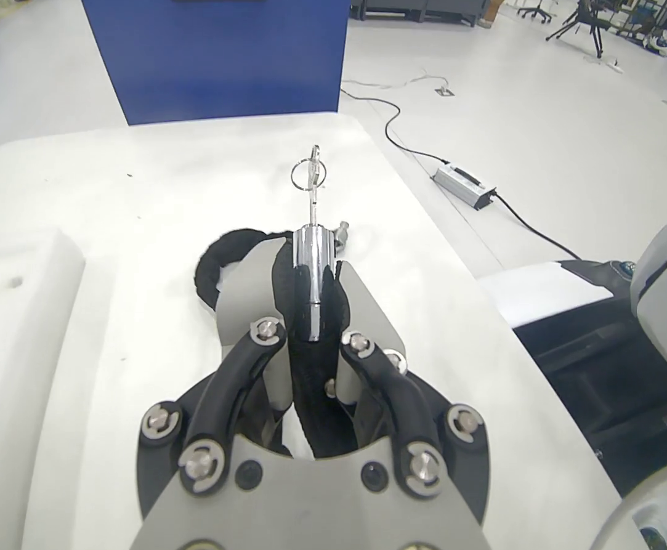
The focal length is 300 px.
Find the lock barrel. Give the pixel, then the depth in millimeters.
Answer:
(312, 246), 127 millimeters

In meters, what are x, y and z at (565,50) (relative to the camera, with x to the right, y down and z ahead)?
(3.014, -2.889, 3.631)

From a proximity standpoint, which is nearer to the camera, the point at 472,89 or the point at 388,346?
the point at 388,346

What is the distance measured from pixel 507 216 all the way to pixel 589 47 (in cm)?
488.2

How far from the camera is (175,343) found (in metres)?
0.235

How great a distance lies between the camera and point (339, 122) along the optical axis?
19.65 inches

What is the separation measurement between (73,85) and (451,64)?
10.205ft

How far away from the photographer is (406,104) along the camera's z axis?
2.056 m

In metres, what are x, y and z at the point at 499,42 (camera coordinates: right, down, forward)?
(2.005, -2.798, 3.421)

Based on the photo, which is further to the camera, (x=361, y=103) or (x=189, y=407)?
(x=361, y=103)

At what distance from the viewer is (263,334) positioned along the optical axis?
88 mm

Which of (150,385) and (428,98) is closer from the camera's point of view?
(150,385)

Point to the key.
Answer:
(312, 209)

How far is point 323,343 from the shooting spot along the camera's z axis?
0.356ft

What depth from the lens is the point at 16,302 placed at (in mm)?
202

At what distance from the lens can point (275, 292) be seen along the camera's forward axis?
0.105 meters

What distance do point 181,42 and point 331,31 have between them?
9.51 inches

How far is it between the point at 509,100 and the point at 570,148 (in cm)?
70.0

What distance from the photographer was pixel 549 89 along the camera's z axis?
2.592 metres
